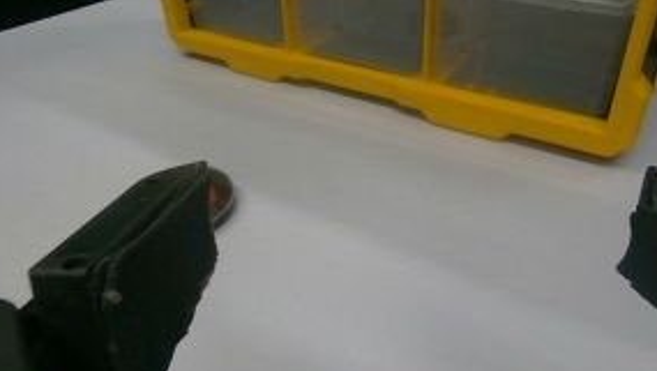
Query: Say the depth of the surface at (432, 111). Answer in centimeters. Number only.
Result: 34.1
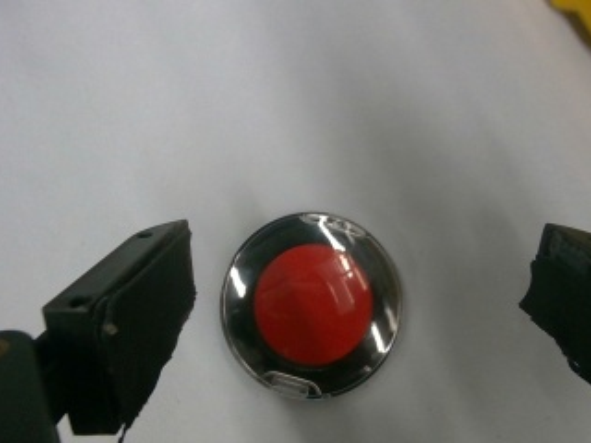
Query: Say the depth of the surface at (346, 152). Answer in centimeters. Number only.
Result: 15.6
